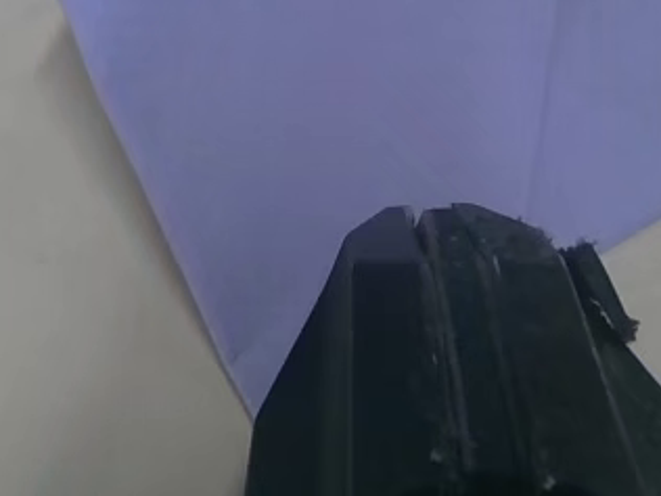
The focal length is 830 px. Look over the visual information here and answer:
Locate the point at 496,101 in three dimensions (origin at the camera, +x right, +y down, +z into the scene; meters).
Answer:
(0.023, -0.020, 0.110)

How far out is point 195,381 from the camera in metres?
0.093

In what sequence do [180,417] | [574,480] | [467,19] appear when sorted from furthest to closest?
[467,19], [180,417], [574,480]

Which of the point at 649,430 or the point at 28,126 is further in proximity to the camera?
the point at 28,126

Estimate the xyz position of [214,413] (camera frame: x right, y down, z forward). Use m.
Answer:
(-0.012, 0.018, 0.092)

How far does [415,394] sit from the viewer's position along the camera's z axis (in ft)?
0.201

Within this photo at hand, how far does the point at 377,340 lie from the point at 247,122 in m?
0.043

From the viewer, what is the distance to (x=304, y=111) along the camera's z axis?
0.101 m

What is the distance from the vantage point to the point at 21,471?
0.304ft

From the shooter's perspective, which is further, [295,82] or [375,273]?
[295,82]

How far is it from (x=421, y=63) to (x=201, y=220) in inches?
1.41

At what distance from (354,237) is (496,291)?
1.9 centimetres

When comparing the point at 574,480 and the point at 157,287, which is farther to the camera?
the point at 157,287

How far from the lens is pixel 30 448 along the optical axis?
0.306 feet

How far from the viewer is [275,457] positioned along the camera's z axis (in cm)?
6.5

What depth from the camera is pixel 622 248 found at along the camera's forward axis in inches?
4.15

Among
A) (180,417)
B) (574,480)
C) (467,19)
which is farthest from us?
(467,19)

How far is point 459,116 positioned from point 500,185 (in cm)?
1.1

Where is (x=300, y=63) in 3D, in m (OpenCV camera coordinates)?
(-0.004, -0.023, 0.102)

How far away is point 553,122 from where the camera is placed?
0.112 m

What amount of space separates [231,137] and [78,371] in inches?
1.25

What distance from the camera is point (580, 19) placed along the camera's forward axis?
0.391ft

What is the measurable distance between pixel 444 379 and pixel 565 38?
0.241 ft
